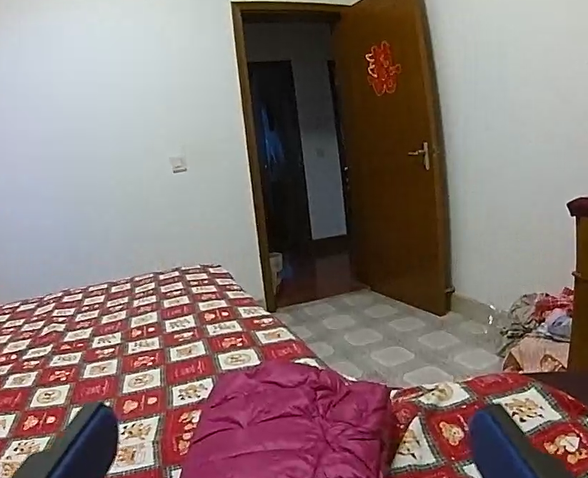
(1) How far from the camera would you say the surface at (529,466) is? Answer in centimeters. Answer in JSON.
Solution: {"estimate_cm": 8.2}
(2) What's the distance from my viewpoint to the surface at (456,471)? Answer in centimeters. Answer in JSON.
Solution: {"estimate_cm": 39.2}
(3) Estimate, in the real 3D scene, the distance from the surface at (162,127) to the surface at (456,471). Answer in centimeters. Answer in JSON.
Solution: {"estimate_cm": 227.7}
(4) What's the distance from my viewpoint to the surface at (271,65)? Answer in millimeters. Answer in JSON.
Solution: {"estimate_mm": 3199}
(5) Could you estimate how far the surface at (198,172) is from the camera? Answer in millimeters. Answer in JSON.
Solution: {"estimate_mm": 2408}
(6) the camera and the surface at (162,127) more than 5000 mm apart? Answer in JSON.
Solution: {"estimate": false}
